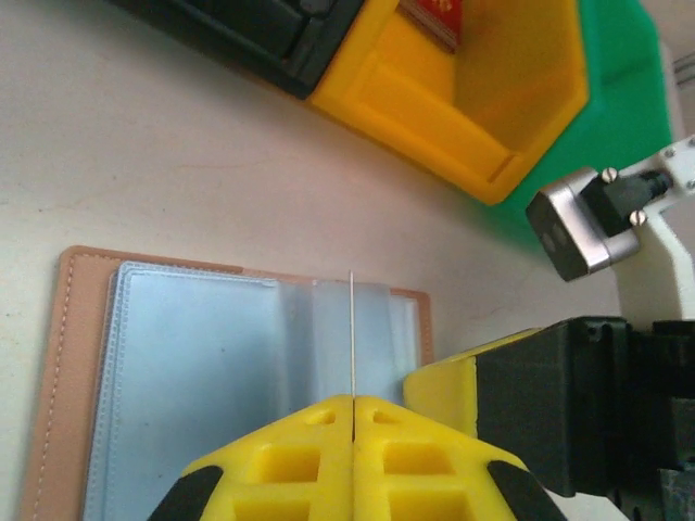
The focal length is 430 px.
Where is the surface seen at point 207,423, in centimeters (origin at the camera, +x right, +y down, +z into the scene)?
(-4.6, 5.4, 14.0)

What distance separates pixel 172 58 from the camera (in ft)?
0.552

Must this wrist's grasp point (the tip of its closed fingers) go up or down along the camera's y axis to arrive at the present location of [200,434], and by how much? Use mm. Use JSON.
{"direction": "down", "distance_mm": 22}

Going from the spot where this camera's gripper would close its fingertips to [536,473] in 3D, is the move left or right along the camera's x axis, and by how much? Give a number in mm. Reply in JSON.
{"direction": "right", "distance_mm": 63}

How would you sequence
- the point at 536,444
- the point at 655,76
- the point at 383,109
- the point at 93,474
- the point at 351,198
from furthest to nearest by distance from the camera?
the point at 655,76 → the point at 351,198 → the point at 383,109 → the point at 536,444 → the point at 93,474

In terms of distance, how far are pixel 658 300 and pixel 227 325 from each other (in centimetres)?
15.8

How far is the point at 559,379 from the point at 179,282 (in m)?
0.138

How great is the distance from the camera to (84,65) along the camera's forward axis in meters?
0.148

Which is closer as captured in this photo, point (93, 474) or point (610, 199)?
point (93, 474)

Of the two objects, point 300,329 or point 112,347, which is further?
point 300,329

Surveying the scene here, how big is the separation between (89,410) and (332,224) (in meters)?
0.119

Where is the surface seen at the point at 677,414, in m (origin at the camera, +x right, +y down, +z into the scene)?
(0.094, 0.044, 0.121)

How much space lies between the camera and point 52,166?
0.137 meters

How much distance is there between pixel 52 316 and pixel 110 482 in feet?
0.168

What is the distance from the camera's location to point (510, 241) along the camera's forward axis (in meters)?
0.286

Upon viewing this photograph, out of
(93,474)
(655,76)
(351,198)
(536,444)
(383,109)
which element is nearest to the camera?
(93,474)

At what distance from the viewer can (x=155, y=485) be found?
0.420 ft

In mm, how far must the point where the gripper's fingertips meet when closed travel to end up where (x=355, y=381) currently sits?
86

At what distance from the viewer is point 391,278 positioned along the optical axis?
8.44 inches

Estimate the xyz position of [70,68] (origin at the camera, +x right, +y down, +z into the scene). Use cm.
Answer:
(-9.6, -6.6, 14.5)

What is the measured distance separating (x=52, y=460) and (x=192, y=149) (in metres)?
0.113

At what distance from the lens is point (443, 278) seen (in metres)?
0.238

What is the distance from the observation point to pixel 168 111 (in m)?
0.163

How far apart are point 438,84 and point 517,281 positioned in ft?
0.448

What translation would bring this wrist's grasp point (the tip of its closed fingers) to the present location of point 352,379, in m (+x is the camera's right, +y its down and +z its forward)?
(0.000, 0.014, 0.079)

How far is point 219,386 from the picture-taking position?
0.476 feet

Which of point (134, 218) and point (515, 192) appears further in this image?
point (515, 192)
